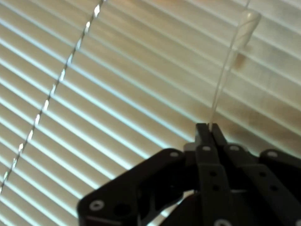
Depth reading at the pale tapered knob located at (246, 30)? Roughly 20.1 cm
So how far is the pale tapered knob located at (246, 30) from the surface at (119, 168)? Roughly 17.8 cm
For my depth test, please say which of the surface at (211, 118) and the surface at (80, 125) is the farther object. The surface at (80, 125)
